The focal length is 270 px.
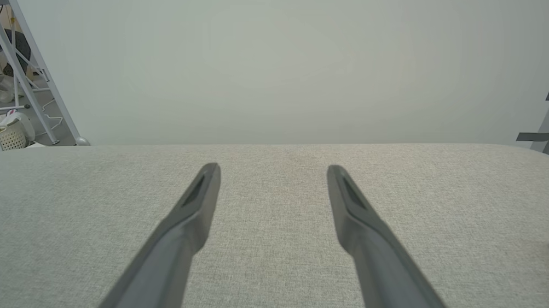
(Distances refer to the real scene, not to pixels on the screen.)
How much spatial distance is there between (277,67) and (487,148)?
37.3 centimetres

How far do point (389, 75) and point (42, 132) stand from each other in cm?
162.0

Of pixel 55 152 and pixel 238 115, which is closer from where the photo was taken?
pixel 55 152

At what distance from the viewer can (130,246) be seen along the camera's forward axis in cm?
25.2

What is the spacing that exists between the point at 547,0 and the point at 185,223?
61.6 centimetres

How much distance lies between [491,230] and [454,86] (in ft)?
1.106

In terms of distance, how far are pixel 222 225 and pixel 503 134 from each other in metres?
0.585

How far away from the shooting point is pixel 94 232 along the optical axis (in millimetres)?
269

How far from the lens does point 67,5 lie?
0.539m

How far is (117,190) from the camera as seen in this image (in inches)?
12.91

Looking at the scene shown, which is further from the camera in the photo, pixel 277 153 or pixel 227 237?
pixel 277 153

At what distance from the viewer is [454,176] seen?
13.16 inches

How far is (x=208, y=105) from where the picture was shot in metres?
0.611

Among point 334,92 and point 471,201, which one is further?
point 334,92

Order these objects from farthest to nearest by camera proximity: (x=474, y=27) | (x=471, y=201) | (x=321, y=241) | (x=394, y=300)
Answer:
(x=474, y=27) → (x=471, y=201) → (x=321, y=241) → (x=394, y=300)

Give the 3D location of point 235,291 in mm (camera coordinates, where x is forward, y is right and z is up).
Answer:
(211, -31, -107)

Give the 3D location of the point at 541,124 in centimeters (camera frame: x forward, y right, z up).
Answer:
(52.2, 51.8, 5.8)

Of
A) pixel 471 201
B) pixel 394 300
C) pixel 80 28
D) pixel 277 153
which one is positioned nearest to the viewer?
pixel 394 300

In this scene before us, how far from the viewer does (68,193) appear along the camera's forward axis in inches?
12.96

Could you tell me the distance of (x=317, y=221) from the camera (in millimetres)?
273

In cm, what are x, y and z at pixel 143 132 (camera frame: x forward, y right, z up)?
(69.2, -34.7, 5.7)

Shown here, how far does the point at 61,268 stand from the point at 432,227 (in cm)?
34.9

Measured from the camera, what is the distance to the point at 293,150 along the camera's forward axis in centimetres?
39.1
